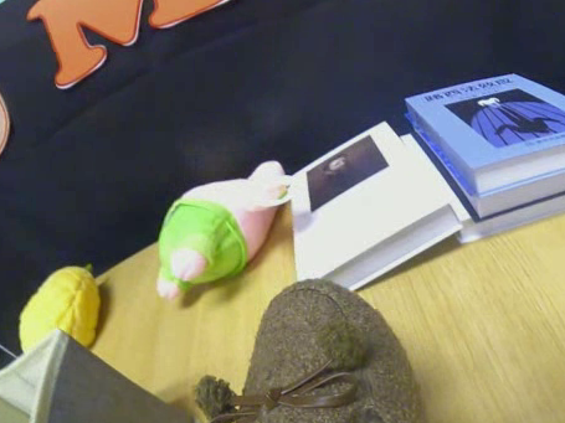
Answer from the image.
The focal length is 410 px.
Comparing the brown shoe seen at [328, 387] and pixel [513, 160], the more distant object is pixel [513, 160].
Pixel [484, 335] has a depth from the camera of 272 millimeters.
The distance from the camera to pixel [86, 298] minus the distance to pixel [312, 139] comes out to -154 millimeters.
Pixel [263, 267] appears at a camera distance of 494 millimeters.
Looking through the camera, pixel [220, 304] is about 474 millimeters away.
